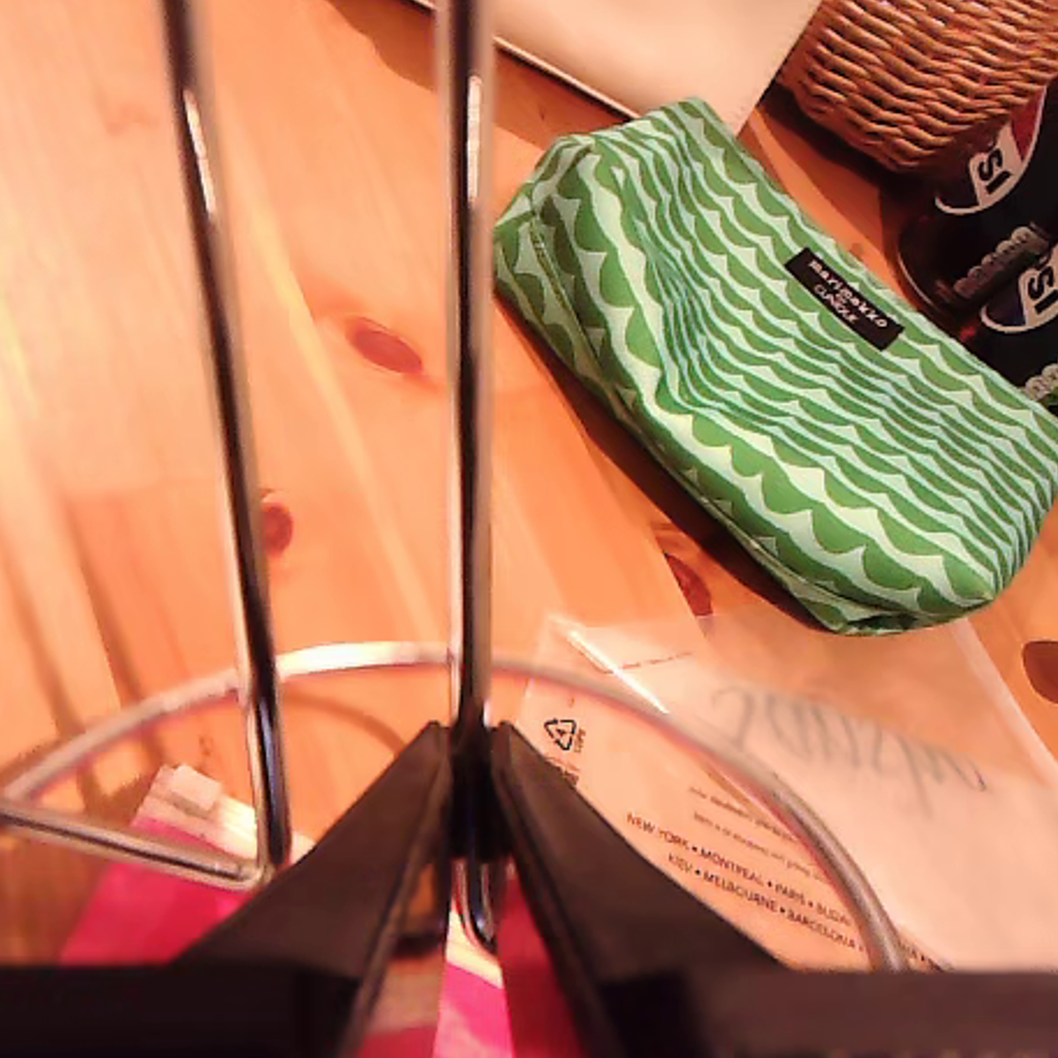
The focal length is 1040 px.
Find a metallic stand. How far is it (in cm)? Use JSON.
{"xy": [841, 871], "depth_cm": 32.2}
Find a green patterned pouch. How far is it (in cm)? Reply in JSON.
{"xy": [867, 459], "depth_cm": 35.2}
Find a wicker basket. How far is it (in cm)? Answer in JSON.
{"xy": [904, 72], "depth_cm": 46.6}
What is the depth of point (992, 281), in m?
0.45
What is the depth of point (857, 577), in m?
0.33
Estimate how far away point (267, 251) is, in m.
0.36
